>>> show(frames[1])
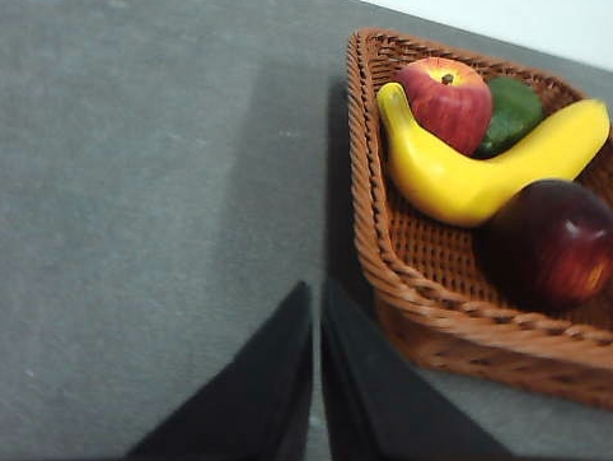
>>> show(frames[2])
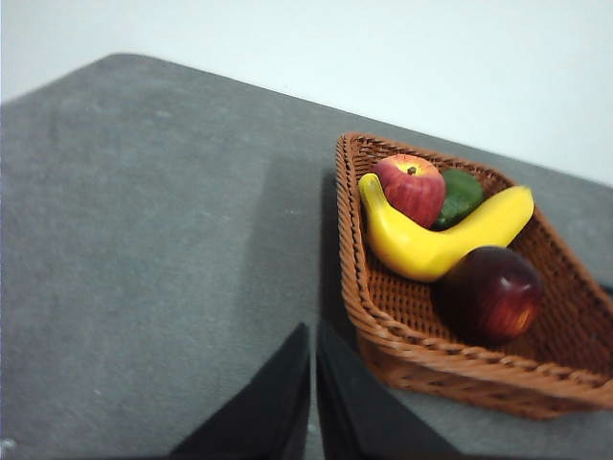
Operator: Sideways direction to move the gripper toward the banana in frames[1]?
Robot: right
